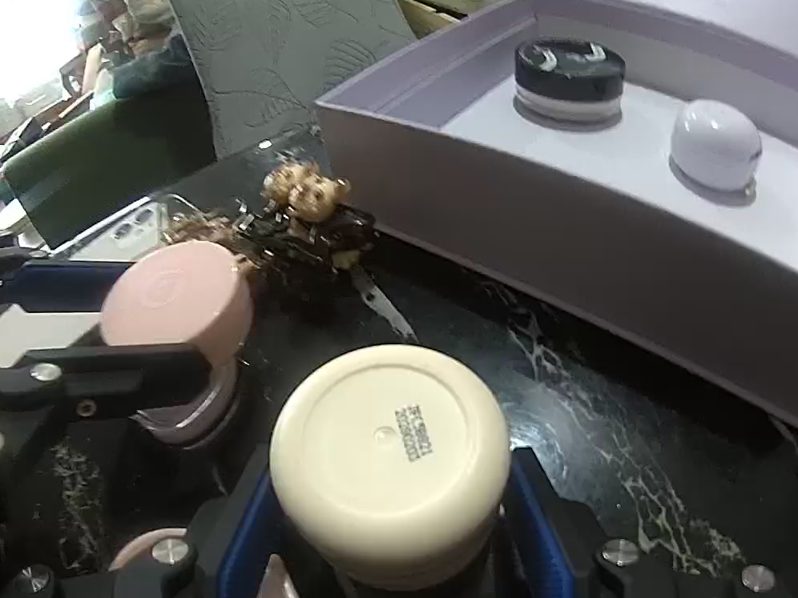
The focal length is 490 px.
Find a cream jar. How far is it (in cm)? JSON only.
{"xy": [390, 454], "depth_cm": 9.9}
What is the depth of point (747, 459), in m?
0.13
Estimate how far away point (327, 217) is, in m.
0.18
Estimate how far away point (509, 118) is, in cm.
26.4
